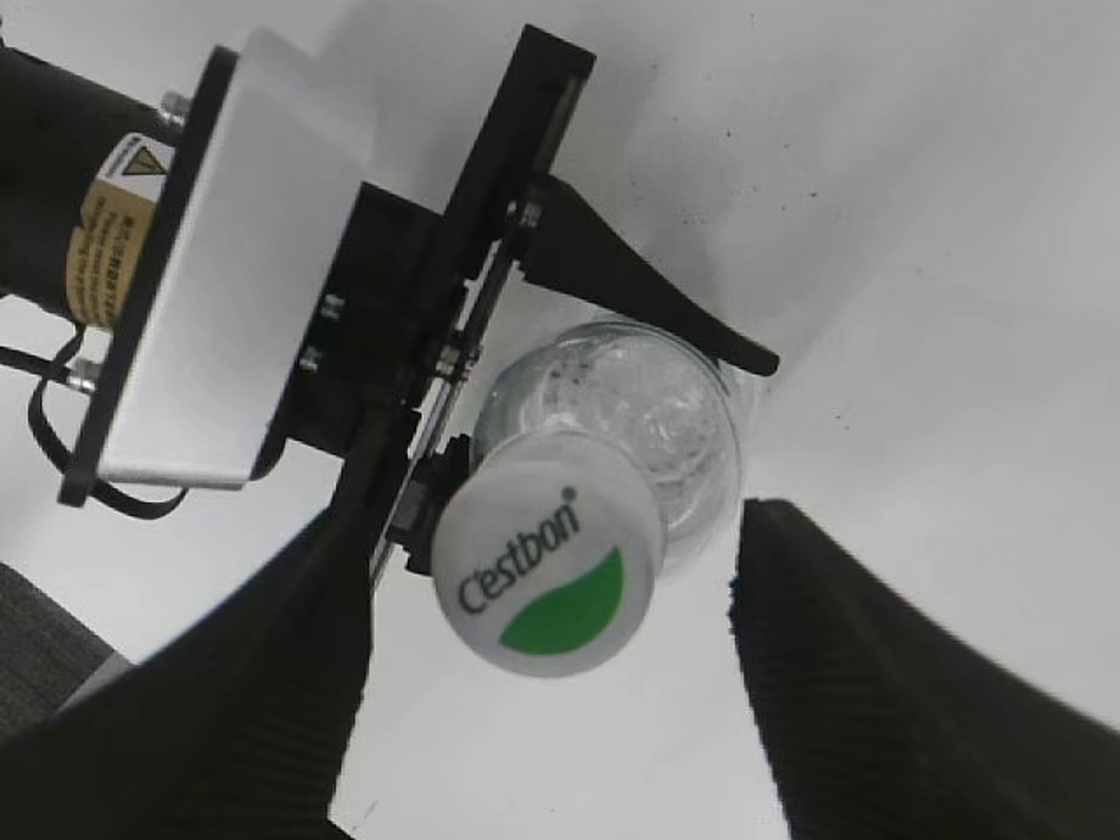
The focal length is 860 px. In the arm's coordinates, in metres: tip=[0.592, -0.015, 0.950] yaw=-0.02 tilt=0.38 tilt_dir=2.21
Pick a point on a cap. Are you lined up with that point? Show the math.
Cap: at (548, 571)
Where the gripper would land: (556, 567)
Offset right in the picture ≈ 0.003 m
Offset up in the picture ≈ 0.005 m
Picture right, in the arm's axes = (cos(yaw), sin(yaw)) = (cos(-0.02), sin(-0.02)) = (1.000, -0.020)
Picture up, in the arm's axes = (-sin(yaw), cos(yaw)) = (0.020, 1.000)
Move = offset right × picture right + offset up × picture up = 0.003 × (1.000, -0.020) + 0.005 × (0.020, 1.000) = (0.003, 0.005) m
Target = tip + move = (0.592, -0.015) + (0.003, 0.005) = (0.595, -0.010) m
Length of the move = √(0.003² + 0.005²) = 0.006 m
Lined up (within 0.02 m)? 0.006 < 0.02, so yes
